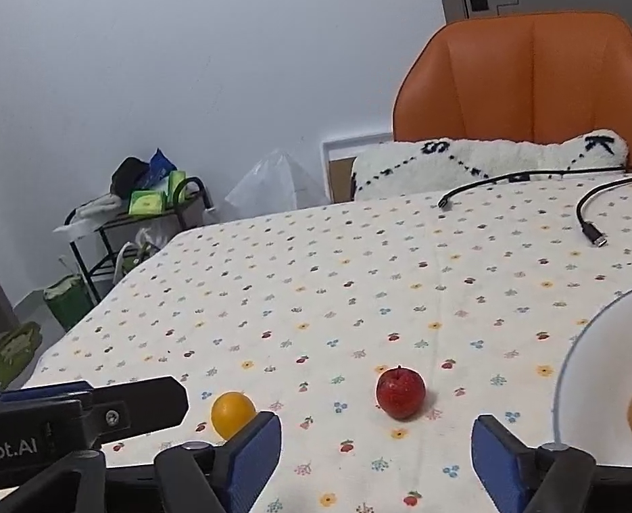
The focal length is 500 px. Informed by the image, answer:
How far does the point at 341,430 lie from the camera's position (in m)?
0.242

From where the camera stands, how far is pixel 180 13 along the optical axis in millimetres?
1678

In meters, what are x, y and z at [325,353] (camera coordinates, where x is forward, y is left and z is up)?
(0.306, -0.005, -0.059)

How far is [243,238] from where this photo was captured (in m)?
0.522

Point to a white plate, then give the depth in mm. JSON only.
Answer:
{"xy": [630, 320], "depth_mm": 201}

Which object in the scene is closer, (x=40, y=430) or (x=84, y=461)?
(x=84, y=461)

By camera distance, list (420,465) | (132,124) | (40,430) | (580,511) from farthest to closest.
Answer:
1. (132,124)
2. (420,465)
3. (40,430)
4. (580,511)

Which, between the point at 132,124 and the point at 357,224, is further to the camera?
the point at 132,124

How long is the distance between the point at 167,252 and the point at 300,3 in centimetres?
134.1

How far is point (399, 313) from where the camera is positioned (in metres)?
0.322

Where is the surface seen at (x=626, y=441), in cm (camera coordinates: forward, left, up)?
(16.9, -12.7, -7.5)

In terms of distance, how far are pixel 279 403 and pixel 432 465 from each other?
10.0 cm

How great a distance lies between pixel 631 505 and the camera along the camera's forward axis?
2.80 inches

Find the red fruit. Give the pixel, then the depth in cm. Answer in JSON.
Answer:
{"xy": [398, 392], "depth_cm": 23.4}

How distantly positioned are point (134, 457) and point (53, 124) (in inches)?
86.81

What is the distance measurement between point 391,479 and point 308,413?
0.067m

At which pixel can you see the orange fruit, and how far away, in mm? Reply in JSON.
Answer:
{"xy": [232, 412], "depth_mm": 250}

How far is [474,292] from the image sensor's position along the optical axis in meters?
0.321

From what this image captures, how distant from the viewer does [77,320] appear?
6.757 ft

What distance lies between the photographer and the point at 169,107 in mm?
1867
